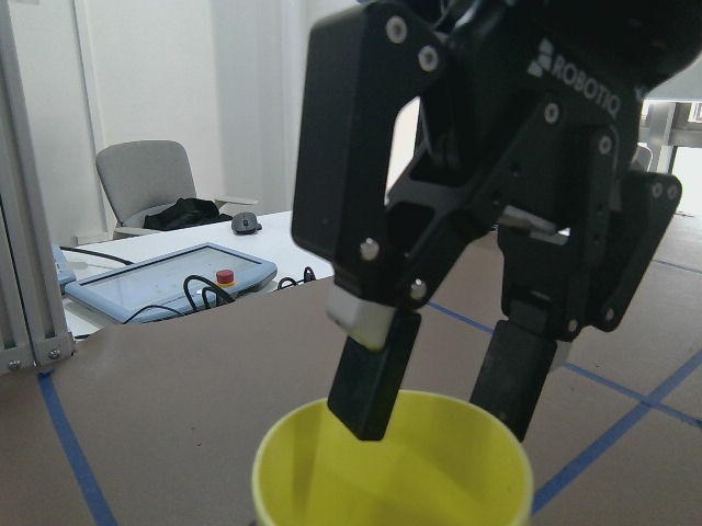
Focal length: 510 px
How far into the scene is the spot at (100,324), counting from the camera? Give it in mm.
About 765mm from the camera.
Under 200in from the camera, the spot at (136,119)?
yes
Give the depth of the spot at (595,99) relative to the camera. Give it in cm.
It's about 14.9cm away.
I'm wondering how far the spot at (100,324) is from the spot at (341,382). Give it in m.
roughly 0.725m
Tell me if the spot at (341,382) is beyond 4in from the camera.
yes
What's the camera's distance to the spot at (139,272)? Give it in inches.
Depth: 35.5in.
